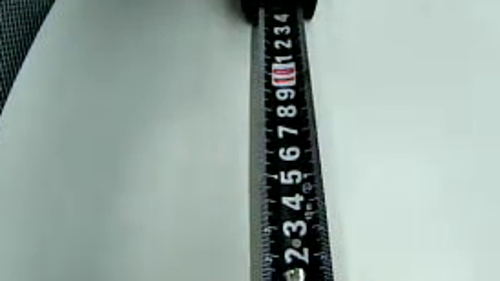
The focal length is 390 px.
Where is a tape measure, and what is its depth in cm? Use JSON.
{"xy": [294, 230], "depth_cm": 12.7}
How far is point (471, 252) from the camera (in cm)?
13.1
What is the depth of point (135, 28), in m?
0.206
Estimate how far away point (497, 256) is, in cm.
13.0
